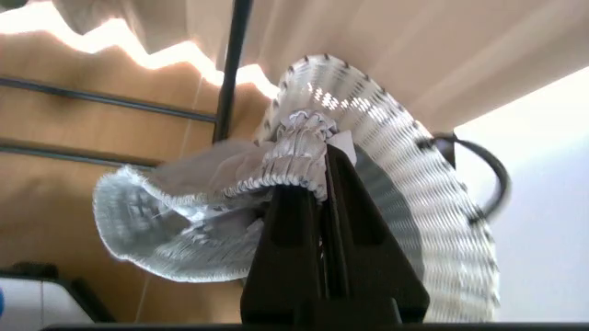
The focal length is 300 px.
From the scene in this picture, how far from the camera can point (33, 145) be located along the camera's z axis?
596mm

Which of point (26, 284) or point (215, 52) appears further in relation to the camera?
point (215, 52)

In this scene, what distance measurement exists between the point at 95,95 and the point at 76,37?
0.134m

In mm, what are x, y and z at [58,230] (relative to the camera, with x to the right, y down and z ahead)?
(-483, 135, 606)

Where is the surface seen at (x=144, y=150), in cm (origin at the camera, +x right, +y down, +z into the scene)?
(-33.0, -3.2, 65.7)

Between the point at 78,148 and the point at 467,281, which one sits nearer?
the point at 467,281

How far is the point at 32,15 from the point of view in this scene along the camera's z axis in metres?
0.613

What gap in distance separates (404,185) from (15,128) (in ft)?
2.513

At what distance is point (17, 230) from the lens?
0.586m

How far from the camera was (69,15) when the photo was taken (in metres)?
0.631

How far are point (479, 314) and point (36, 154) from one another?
84.2 cm

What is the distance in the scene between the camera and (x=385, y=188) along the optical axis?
59.2 centimetres

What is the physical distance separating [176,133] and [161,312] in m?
0.391

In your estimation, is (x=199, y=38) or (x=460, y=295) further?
(x=199, y=38)

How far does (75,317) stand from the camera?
43.0 centimetres

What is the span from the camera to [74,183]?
0.621m

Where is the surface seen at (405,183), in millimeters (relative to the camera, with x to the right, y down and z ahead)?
(205, 34, 544)

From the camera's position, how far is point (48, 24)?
0.622 meters

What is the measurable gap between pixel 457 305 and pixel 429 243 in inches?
4.23

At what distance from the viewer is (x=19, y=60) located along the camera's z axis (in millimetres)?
598

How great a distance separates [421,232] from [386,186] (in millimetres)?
105
